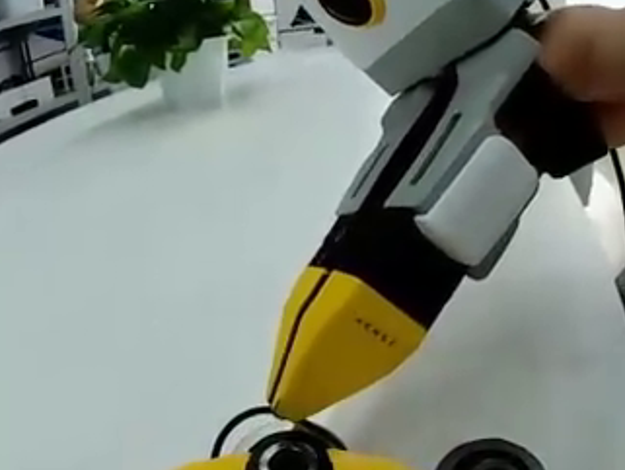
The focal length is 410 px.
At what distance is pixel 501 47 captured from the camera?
10.6 cm

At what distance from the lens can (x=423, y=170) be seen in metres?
0.11

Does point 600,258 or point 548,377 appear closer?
point 548,377

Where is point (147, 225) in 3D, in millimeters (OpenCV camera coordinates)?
(-135, -9, 319)

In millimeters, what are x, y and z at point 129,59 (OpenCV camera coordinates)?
(-331, -328, 657)

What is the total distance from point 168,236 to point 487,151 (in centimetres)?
25.4

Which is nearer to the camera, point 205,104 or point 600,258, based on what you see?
point 600,258

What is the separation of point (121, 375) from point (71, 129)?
0.79 m

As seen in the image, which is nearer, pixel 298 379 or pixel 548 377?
pixel 298 379

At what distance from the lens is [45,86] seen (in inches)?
81.48

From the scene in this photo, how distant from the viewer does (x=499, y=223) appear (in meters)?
0.10

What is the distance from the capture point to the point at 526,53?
0.10 m

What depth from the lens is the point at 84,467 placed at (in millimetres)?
133

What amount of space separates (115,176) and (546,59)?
1.458 ft

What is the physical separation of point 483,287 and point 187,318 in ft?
0.55

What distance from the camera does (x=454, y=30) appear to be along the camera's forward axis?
11.2cm

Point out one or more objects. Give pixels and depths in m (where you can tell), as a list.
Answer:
- metal wheel (289, 469): 0.120 m
- rubber ring (244, 424)

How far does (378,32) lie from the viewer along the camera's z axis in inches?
5.16
